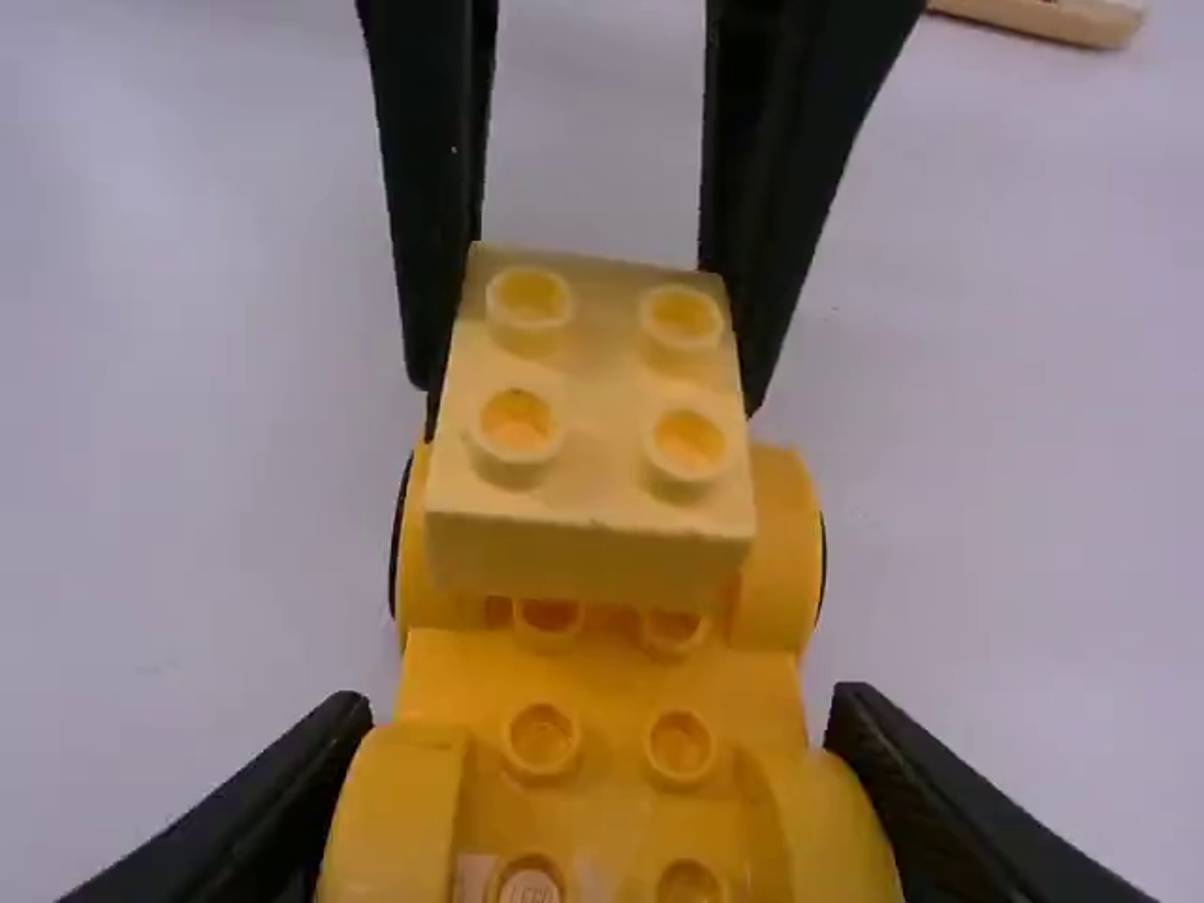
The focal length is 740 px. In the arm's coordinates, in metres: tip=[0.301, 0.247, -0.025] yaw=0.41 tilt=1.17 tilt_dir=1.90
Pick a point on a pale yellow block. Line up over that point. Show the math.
Pale yellow block: at (597, 396)
Spot straight below the gripper: (609, 730)
Error right in the picture ≈ -0.009 m
Error up in the picture ≈ 0.020 m
Picture right, in the arm's axes = (cos(yaw), sin(yaw)) = (cos(0.41), sin(0.41)) = (0.917, 0.399)
Picture up, in the arm's axes = (-sin(yaw), cos(yaw)) = (-0.399, 0.917)
Move = error right * picture right + error up * picture up = -0.009 * (0.917, 0.399) + 0.020 * (-0.399, 0.917) = (-0.016, 0.015) m
Goal = tip + move = (0.301, 0.247) + (-0.016, 0.015) = (0.285, 0.262) m
Length of the move = sqrt((-0.016)^2 + 0.015^2) = 0.022 m
Lined up before moving (within 0.02 m)? 0.022 >= 0.02, so no
